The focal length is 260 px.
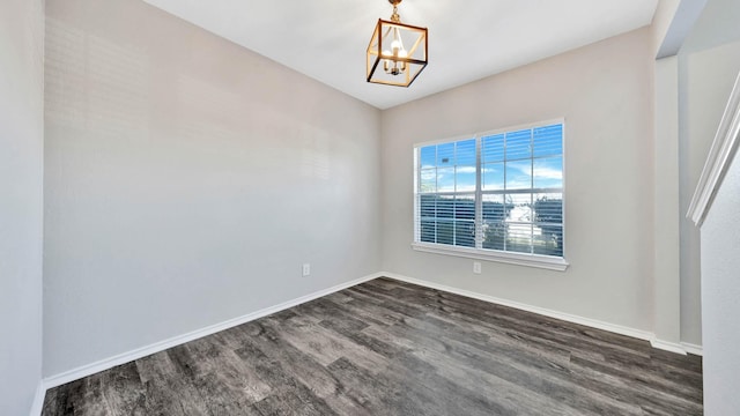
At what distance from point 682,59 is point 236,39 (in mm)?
3693

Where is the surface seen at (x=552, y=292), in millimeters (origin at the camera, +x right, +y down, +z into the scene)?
(1857, 867, 2670)

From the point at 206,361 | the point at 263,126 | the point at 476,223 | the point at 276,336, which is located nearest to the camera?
the point at 206,361

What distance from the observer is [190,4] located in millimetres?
2000

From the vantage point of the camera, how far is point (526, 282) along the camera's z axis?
2816 mm

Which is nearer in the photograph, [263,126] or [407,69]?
[407,69]

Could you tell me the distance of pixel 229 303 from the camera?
247 centimetres

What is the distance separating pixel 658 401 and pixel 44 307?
3.74 m

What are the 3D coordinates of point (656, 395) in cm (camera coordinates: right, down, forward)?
(173, 113, 158)

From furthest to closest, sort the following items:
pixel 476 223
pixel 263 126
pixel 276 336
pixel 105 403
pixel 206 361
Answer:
pixel 476 223, pixel 263 126, pixel 276 336, pixel 206 361, pixel 105 403

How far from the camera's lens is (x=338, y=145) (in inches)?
138

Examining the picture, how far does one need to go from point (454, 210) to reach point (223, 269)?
2744 mm

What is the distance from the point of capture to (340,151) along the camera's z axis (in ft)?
11.6

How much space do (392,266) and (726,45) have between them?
3.75m

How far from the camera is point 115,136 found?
6.13 feet

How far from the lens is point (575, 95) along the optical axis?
253 cm

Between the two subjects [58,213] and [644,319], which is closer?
[58,213]

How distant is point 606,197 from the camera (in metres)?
2.39

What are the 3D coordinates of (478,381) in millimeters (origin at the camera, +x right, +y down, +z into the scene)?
(712, 1146, 1724)

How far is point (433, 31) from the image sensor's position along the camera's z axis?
2262mm

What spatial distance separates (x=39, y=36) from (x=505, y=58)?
3.56 metres

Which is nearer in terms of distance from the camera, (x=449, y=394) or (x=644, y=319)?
(x=449, y=394)

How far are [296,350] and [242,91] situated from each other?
2399 millimetres
